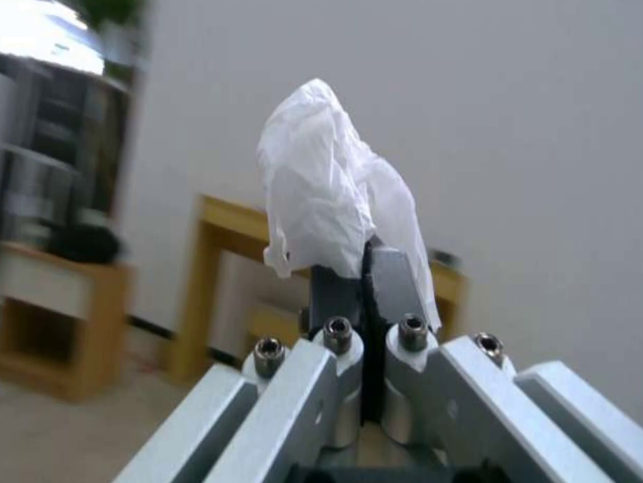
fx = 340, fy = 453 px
Prompt: Who's farther from the camera here, pixel x=117, y=327 or pixel x=538, y=310?
(A) pixel x=538, y=310
(B) pixel x=117, y=327
Response: A

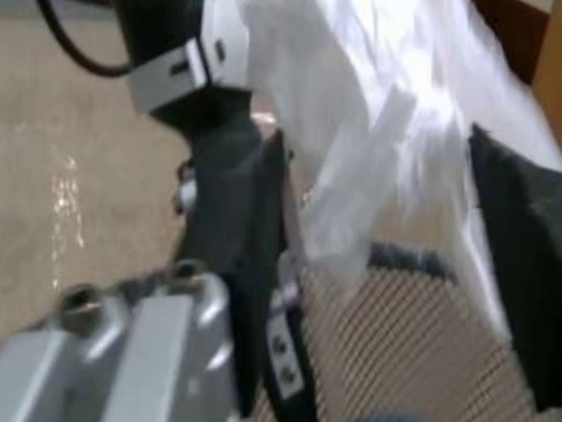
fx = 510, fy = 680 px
Prompt: Who's farther from the camera here, the crumpled white tissue at pixel x=361, y=61 or pixel x=42, y=217?
(A) pixel x=42, y=217
(B) the crumpled white tissue at pixel x=361, y=61
Response: A

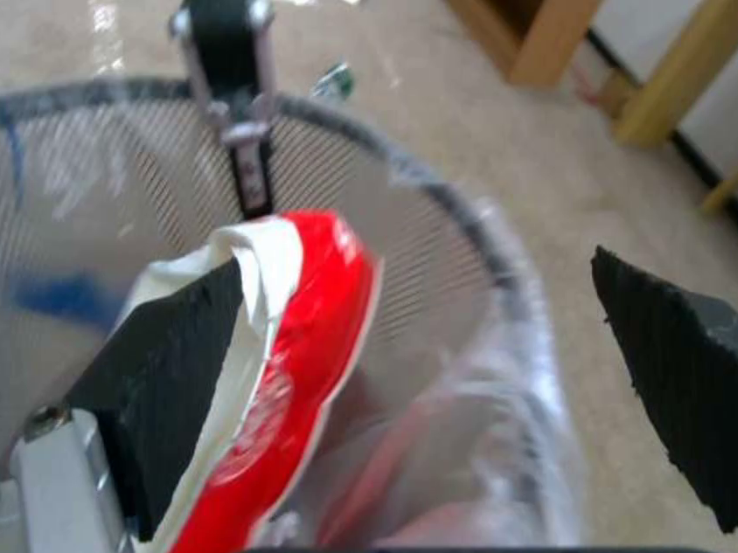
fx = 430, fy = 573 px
Prompt: Who's farther from the camera here, pixel x=383, y=217 or pixel x=436, y=93?
(A) pixel x=383, y=217
(B) pixel x=436, y=93
Response: B

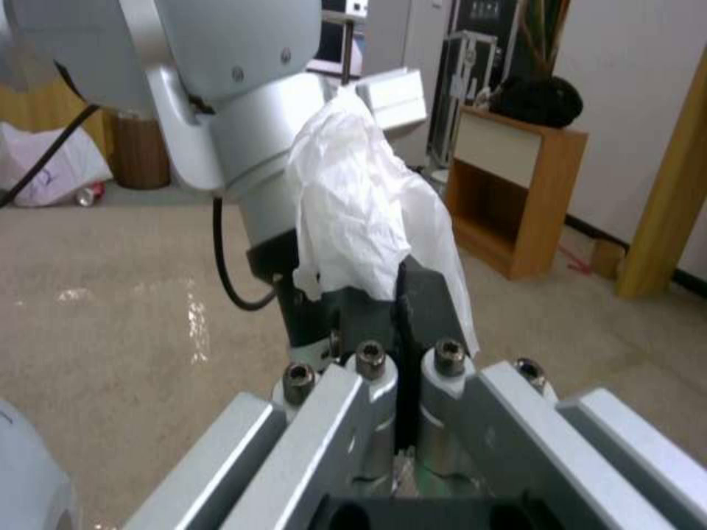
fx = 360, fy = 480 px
Prompt: Who's farther from the camera here, pixel x=60, y=306 or pixel x=553, y=348?
(A) pixel x=60, y=306
(B) pixel x=553, y=348
Response: B

